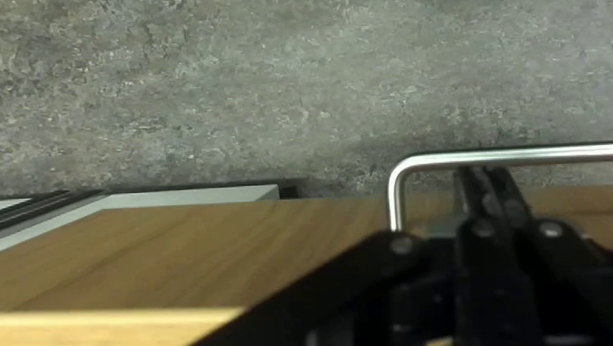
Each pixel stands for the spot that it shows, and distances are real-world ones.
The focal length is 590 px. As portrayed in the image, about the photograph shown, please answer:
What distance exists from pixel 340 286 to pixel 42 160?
1176 mm

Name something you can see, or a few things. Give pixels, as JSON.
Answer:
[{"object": "handle bar", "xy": [538, 155]}]

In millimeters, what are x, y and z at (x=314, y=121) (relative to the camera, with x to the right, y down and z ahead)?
(15, -90, 1023)

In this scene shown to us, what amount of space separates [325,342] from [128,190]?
1084mm

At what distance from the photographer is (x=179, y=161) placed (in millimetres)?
1099

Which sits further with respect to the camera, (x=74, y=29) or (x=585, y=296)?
(x=74, y=29)

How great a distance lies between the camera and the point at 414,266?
0.117 metres

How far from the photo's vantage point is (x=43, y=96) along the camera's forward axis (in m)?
1.154

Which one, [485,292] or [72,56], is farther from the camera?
[72,56]

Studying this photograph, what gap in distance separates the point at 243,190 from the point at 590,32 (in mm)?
597

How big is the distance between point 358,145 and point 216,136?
0.843ft

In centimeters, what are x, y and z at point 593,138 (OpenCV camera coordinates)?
(45.8, -5.3, 90.6)

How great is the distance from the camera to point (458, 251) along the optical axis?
119mm

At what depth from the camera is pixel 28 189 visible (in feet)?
3.903

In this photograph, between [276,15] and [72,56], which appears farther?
[72,56]

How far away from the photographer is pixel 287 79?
40.41 inches

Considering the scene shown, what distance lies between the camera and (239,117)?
1059mm

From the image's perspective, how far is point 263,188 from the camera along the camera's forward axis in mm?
912
